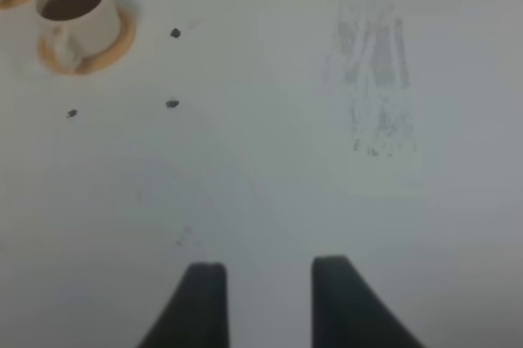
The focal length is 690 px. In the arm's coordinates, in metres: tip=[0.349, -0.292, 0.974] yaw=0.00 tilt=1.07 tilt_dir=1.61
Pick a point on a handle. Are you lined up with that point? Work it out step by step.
Handle: at (68, 57)
Where the gripper would land if lowered straight down: below the picture
Gap right in the picture ≈ -0.140 m
Gap up in the picture ≈ 0.297 m
Picture right, in the arm's axes = (cos(yaw), sin(yaw)) = (cos(0.00), sin(0.00)) = (1.000, 0.000)
Picture up, in the arm's axes = (-sin(yaw), cos(yaw)) = (0.000, 1.000)
Move = gap right × picture right + gap up × picture up = -0.140 × (1.000, 0.000) + 0.297 × (0.000, 1.000) = (-0.140, 0.297) m
Goal = tip + move = (0.349, -0.292) + (-0.140, 0.297) = (0.209, 0.005) m
Length of the move = √((-0.140)² + 0.297²) = 0.328 m
Lined up (within 0.02 m)? 0.328 ≥ 0.02, so no
